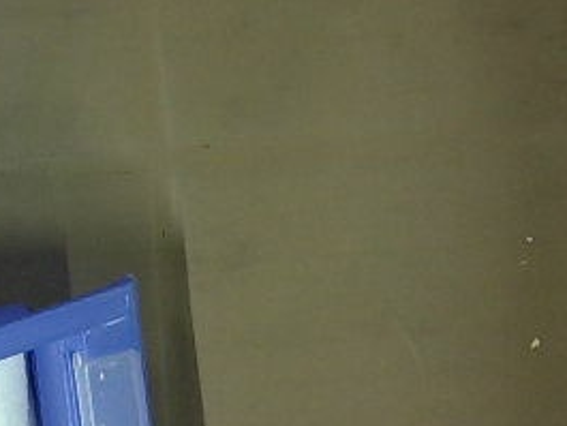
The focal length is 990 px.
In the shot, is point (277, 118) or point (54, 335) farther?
point (277, 118)

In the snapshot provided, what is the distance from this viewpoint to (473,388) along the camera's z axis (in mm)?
489

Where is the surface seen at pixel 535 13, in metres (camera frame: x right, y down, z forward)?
(0.114, -0.091, 0.463)

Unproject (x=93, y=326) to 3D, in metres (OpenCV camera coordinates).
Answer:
(-0.075, 0.045, 0.390)

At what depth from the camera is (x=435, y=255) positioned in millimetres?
475

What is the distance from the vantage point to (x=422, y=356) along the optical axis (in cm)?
48.3

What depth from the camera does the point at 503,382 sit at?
49.0 cm

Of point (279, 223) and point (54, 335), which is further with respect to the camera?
point (279, 223)

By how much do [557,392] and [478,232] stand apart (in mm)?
86

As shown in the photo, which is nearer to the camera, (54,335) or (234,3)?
(54,335)

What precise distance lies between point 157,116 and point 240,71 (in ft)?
0.141

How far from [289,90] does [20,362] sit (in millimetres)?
171

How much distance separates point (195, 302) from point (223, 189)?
55mm

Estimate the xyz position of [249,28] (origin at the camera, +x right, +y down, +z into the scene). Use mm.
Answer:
(-15, -83, 445)

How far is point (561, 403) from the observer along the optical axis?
0.496m

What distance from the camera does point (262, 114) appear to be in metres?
0.453

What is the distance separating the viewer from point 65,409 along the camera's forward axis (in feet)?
1.319

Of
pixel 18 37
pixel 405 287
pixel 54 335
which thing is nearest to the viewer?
pixel 54 335

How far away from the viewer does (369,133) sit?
0.461m

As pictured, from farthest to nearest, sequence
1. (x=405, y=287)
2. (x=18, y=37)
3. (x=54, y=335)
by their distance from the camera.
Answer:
(x=405, y=287)
(x=18, y=37)
(x=54, y=335)

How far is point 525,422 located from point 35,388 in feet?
0.758

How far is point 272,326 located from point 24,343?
13.9 centimetres

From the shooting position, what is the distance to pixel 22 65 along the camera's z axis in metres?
0.433
